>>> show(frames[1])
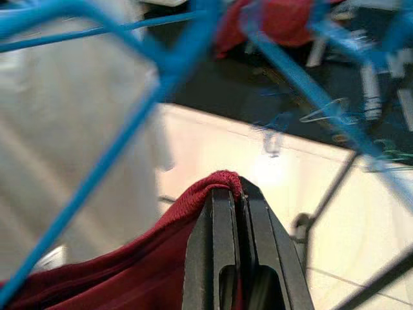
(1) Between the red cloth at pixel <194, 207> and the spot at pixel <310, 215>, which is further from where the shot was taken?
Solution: the spot at pixel <310, 215>
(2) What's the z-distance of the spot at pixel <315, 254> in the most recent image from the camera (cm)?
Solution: about 82.9 centimeters
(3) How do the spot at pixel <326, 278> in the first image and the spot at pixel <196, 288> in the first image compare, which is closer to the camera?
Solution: the spot at pixel <196, 288> in the first image
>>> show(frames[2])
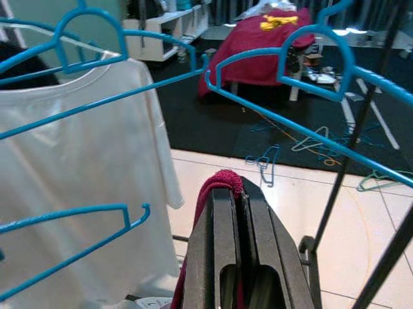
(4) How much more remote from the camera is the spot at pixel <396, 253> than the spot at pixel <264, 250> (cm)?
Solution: about 33.7 centimeters
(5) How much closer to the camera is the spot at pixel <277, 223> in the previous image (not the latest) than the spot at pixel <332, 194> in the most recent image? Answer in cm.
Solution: 60.4 centimeters
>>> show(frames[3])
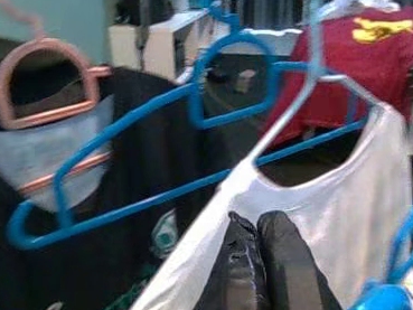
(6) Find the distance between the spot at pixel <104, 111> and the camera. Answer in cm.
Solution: about 41.5 centimeters
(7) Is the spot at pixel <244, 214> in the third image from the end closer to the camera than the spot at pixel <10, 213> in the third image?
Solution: yep
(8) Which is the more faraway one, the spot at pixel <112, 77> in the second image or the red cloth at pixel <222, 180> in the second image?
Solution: the spot at pixel <112, 77> in the second image
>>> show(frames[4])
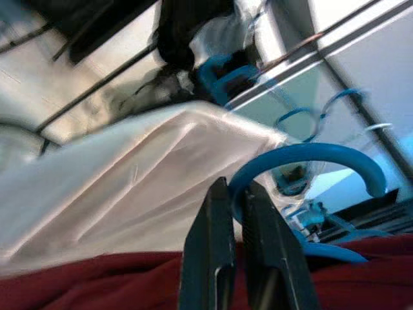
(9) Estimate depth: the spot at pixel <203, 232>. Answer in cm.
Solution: about 7.6 centimeters
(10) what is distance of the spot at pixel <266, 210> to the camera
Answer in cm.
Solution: about 8.3 centimeters
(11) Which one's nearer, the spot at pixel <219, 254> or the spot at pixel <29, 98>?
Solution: the spot at pixel <219, 254>
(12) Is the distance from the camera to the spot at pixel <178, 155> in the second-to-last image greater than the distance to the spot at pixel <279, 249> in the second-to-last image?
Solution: yep
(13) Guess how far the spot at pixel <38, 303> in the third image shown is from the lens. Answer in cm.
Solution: about 41.1 centimeters
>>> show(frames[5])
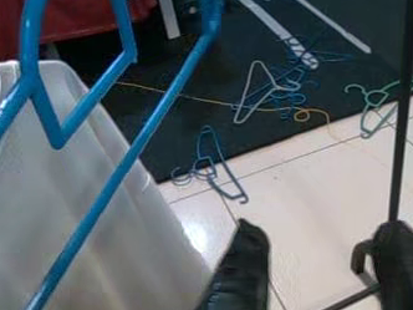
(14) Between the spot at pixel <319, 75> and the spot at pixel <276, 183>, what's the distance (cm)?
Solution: about 47.0 centimeters
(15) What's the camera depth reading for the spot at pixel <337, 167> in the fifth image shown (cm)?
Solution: about 124.7 centimeters
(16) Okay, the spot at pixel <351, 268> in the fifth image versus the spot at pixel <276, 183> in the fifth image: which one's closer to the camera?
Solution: the spot at pixel <351, 268> in the fifth image
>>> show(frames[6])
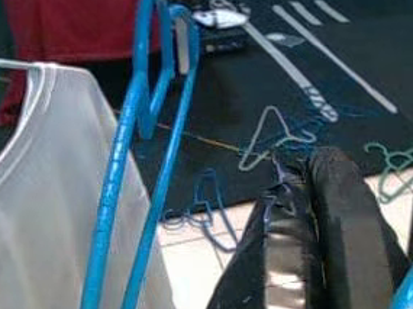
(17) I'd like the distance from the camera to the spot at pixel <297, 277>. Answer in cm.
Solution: about 7.5 centimeters
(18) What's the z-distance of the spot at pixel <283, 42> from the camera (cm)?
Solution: about 211.6 centimeters
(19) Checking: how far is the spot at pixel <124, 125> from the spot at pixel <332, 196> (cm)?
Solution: about 19.1 centimeters
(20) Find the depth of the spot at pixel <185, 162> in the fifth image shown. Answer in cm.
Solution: about 133.9 centimeters
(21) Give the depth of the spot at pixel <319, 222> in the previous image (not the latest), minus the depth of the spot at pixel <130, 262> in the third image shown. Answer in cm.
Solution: 65.6 centimeters
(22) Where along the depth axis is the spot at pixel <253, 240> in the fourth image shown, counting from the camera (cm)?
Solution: about 7.6 centimeters
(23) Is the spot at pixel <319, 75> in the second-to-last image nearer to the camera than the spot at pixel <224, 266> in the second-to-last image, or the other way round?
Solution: the spot at pixel <224, 266> in the second-to-last image
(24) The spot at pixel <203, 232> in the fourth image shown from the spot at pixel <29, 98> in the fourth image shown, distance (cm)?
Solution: about 103.5 centimeters
